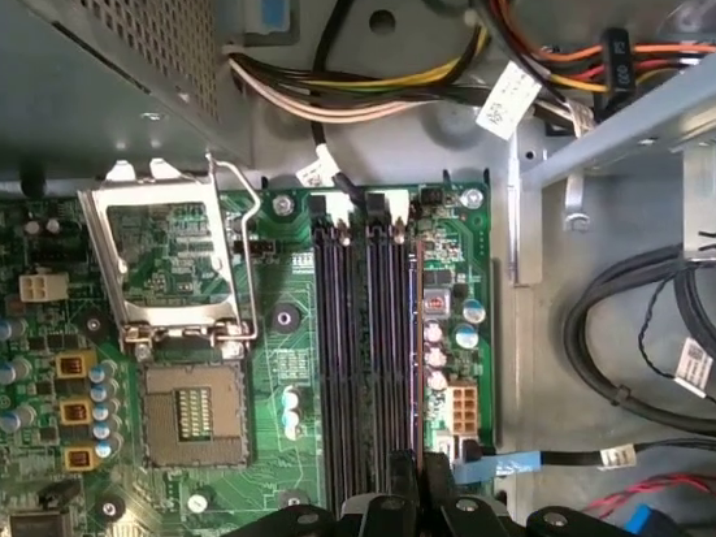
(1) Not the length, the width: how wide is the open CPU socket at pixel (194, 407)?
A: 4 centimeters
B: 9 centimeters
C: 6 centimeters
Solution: A
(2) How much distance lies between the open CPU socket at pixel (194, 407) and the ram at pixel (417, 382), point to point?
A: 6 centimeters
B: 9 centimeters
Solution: B
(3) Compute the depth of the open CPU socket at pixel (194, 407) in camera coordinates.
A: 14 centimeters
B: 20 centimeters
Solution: B
